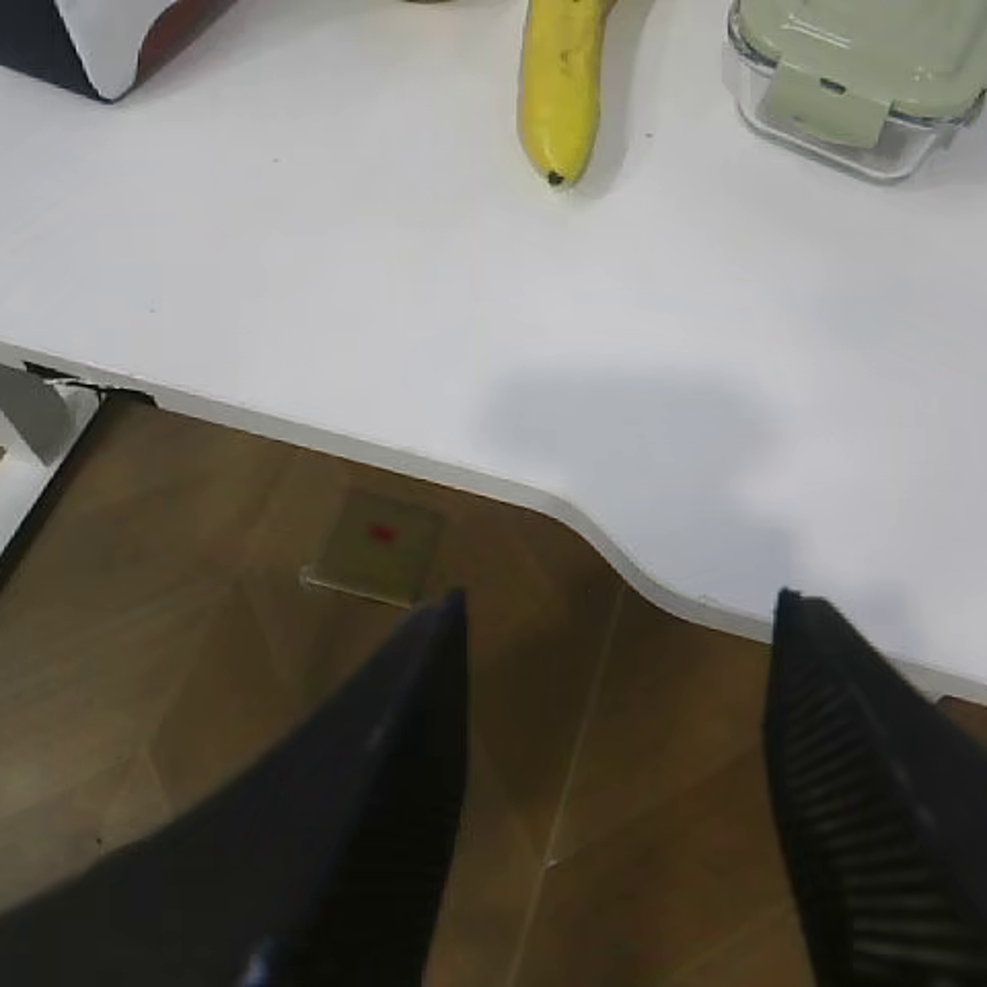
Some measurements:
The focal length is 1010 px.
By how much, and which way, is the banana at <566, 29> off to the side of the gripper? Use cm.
Around 1.4 centimetres left.

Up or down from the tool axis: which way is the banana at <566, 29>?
Shift up.

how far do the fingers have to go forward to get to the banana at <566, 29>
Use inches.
It's 13.4 inches.

